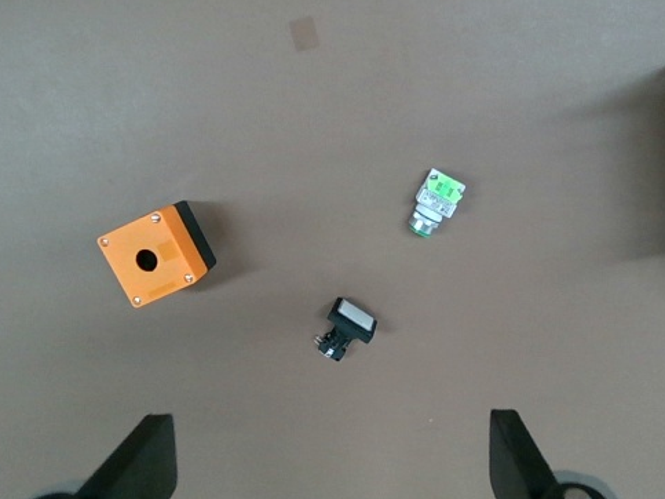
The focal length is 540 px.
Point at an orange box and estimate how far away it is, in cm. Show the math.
Pixel: (159, 254)
Edge pixels: (115, 274), (201, 234)
Apparent span = sqrt((201 - 115)^2 + (274 - 234)^2) = 95 px
Physical span: about 8.9 cm
Distance from the camera = focal length * physical span / apparent span = 540 * 8.9 / 95 = 50.6 cm
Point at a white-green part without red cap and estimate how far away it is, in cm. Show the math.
Pixel: (439, 195)
Edge pixels: (419, 234), (448, 176)
Apparent span = sqrt((448 - 419)^2 + (234 - 176)^2) = 65 px
Physical span: about 6.4 cm
Distance from the camera = focal length * physical span / apparent span = 540 * 6.4 / 65 = 53.2 cm
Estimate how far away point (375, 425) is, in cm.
60.6
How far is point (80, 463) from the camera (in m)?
0.633
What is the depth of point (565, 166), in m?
0.534
